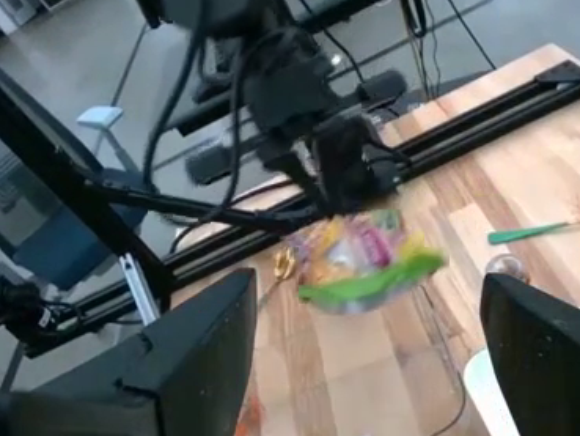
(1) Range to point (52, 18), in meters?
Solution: about 5.802 meters
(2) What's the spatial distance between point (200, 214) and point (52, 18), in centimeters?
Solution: about 603.1 centimeters
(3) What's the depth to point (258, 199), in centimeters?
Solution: about 94.2 centimeters
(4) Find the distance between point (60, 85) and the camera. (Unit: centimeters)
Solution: about 448.1 centimeters
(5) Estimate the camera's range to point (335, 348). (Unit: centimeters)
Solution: about 63.3 centimeters
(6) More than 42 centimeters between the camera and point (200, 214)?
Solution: yes
